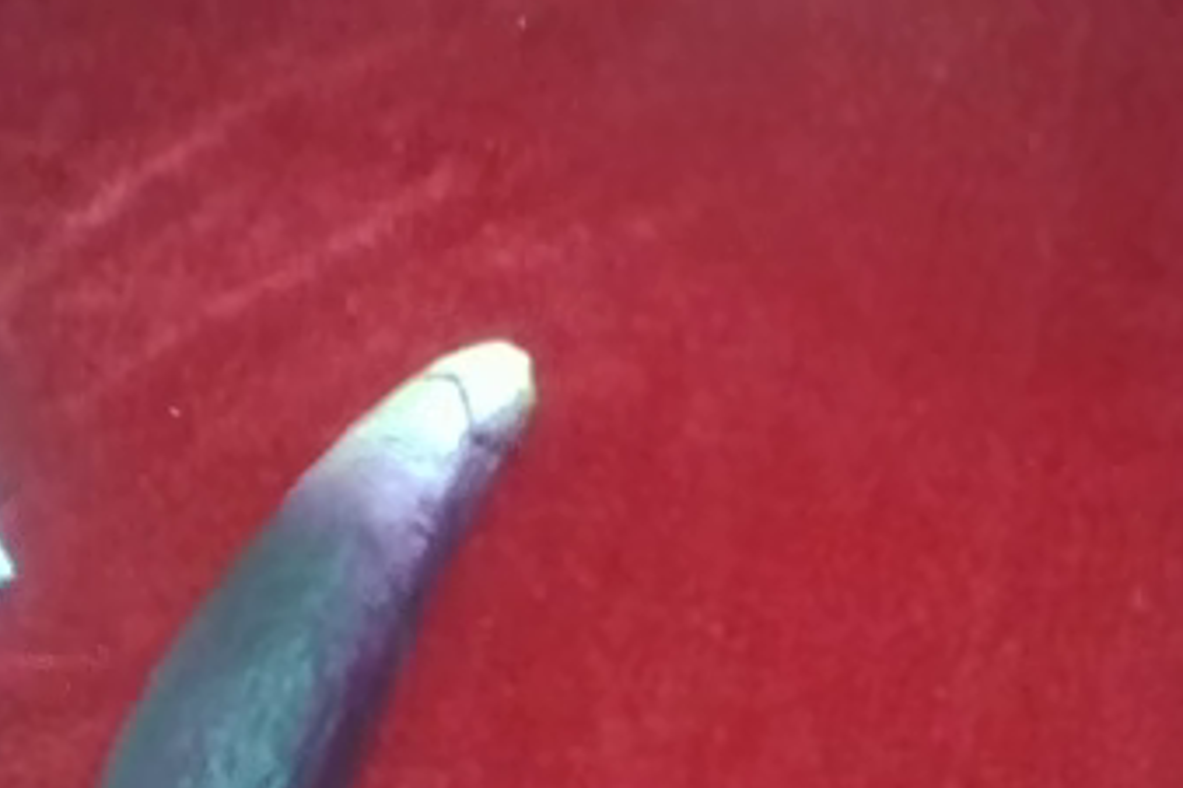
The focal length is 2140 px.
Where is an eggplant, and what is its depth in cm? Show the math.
Pixel: (306, 660)
Edges: (214, 585), (390, 679)
Span in pixels = sqrt((390 - 214)^2 + (679 - 585)^2) = 200 px
Real span ≈ 4.0 cm
Distance from the camera = focal length * real span / span in pixels = 2140 * 4.0 / 200 = 42.8 cm
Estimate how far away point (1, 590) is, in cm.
47.6
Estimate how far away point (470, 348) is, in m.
0.482
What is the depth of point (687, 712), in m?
0.432
